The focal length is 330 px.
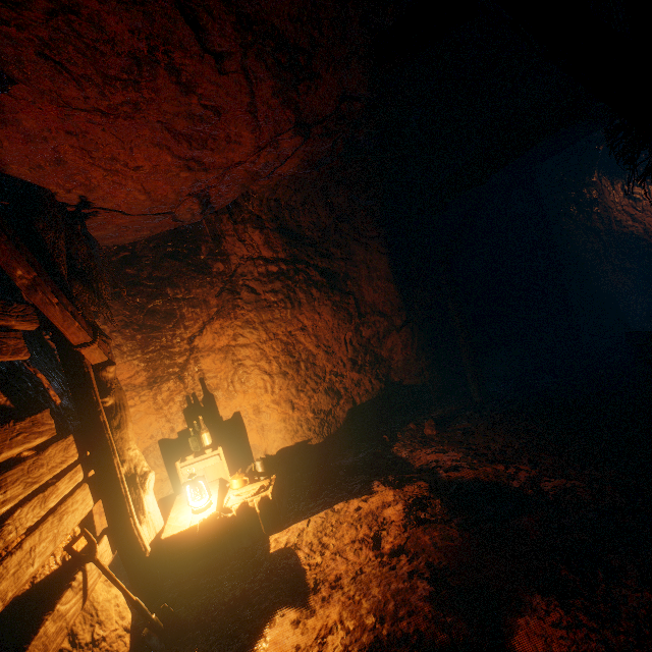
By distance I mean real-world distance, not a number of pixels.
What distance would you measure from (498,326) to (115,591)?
7.57 metres

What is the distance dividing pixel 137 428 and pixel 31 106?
4.35 metres

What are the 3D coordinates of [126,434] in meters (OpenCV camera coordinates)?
(-2.28, 1.24, 3.74)

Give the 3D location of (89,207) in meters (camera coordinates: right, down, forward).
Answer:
(-2.84, -1.42, 3.91)

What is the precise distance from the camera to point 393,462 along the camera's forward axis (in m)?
5.11

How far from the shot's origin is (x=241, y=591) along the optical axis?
3.20 meters

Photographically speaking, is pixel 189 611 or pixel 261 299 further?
pixel 261 299

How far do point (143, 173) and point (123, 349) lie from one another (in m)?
2.93

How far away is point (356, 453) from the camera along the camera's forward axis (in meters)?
5.69

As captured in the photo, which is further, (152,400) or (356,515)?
(152,400)

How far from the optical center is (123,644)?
109 inches

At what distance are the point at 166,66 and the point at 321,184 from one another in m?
3.33

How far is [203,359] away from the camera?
18.5 ft

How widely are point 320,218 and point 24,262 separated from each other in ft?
14.1

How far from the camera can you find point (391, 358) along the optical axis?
677cm

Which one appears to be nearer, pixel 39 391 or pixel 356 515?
pixel 39 391

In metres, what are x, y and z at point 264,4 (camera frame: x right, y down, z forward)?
(-0.39, -2.03, 2.05)

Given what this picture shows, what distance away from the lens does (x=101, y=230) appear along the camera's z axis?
4.69m

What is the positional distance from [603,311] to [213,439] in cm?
878

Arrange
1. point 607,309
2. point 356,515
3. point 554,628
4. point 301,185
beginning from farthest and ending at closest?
point 607,309 → point 301,185 → point 356,515 → point 554,628

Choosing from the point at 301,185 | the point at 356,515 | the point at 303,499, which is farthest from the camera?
the point at 301,185

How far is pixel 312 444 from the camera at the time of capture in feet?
18.1

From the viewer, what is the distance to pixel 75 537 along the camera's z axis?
108 inches
